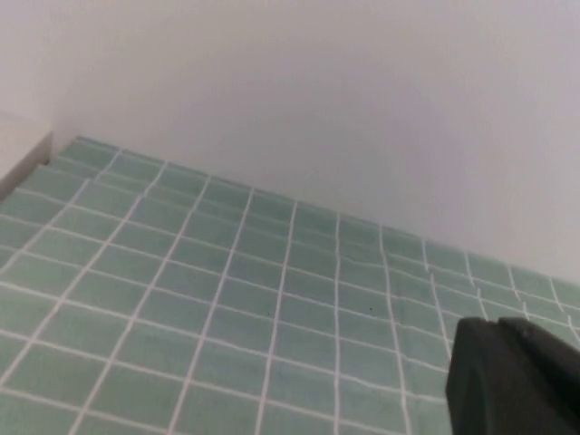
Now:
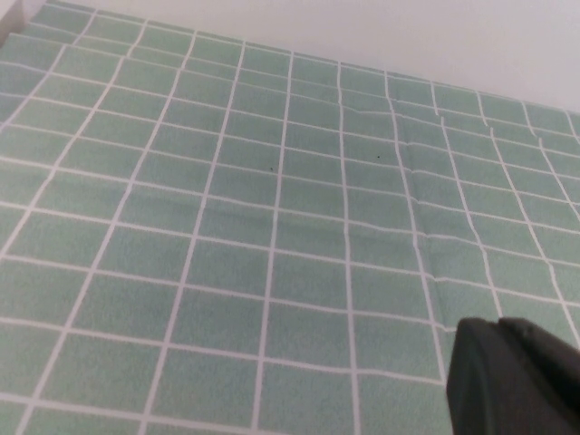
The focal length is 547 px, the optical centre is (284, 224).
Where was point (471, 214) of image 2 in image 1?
hidden
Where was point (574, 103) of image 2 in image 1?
[557, 270]
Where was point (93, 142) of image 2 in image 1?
[102, 276]
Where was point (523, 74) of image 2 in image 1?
[508, 240]
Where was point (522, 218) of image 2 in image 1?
hidden
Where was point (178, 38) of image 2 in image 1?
[192, 181]
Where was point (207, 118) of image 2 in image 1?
[212, 258]
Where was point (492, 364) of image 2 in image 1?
on the gripper
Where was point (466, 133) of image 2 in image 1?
[454, 292]
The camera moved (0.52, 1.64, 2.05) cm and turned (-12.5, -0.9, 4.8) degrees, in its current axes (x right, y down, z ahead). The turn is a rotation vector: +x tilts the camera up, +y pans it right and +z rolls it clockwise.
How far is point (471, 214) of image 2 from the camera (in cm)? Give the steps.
Match in image 1: hidden, so can't triangulate
Depth by eye ≈ 37.2 cm
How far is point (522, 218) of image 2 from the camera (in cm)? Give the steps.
Match in image 1: hidden, so can't triangulate
Depth by eye ≈ 37.6 cm
